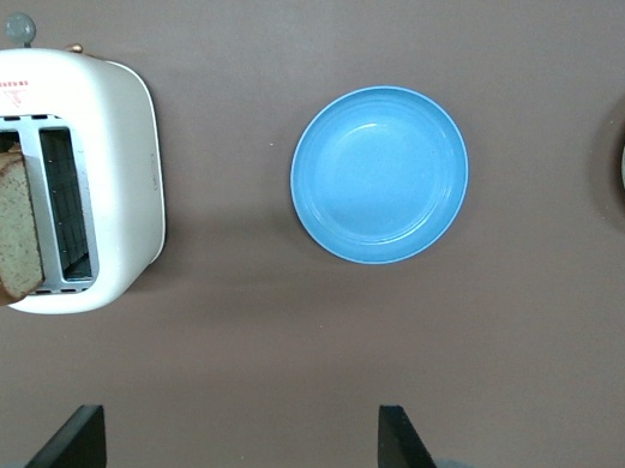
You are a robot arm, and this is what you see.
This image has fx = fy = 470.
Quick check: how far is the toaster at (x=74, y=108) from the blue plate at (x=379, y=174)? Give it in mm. Around 327 mm.
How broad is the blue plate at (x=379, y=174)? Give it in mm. Around 196 mm.
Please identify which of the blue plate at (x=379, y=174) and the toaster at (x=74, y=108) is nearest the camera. The toaster.
